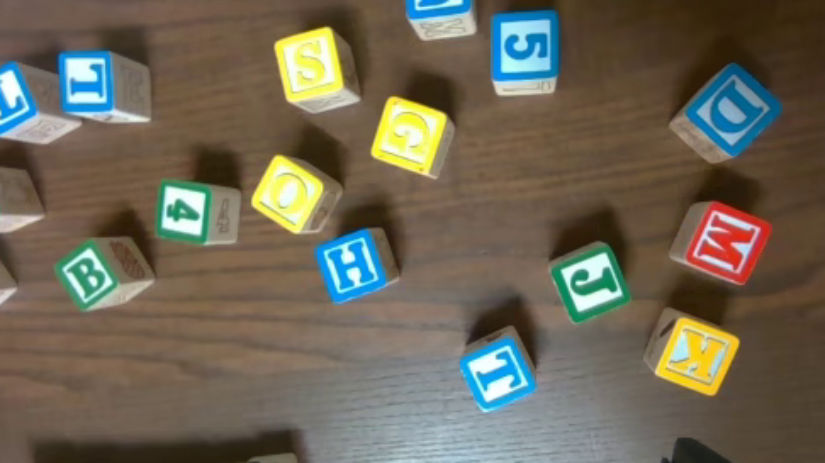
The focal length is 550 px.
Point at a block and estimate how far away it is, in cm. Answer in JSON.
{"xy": [734, 109], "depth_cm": 24.1}
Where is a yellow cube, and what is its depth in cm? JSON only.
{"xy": [413, 139], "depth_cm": 26.2}
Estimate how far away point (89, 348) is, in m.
0.335
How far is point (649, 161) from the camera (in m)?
0.277
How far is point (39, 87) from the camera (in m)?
0.293
